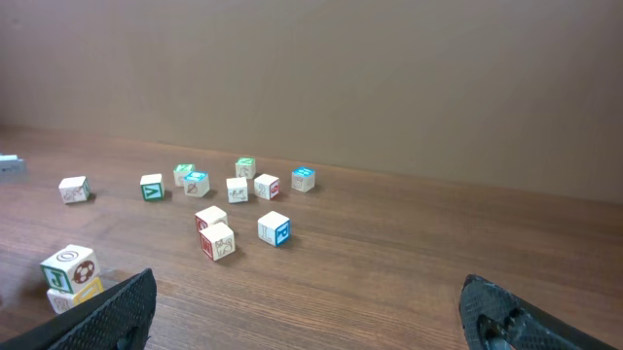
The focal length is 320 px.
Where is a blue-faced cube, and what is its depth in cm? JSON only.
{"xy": [274, 223], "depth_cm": 39.9}
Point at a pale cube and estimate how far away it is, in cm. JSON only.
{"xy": [70, 267], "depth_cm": 27.8}
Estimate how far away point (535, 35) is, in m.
0.47
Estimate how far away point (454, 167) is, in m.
0.59
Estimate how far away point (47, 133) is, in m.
0.76
